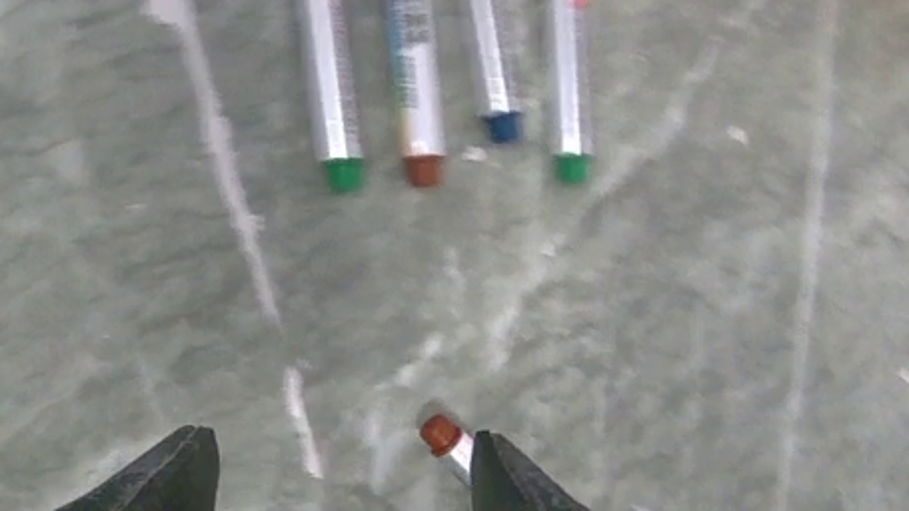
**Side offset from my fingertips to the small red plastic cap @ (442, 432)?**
2.3 centimeters to the right

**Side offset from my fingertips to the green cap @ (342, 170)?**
0.4 centimeters to the left

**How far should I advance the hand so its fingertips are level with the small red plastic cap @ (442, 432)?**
5.5 centimeters

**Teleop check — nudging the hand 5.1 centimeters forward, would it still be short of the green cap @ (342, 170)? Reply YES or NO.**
YES

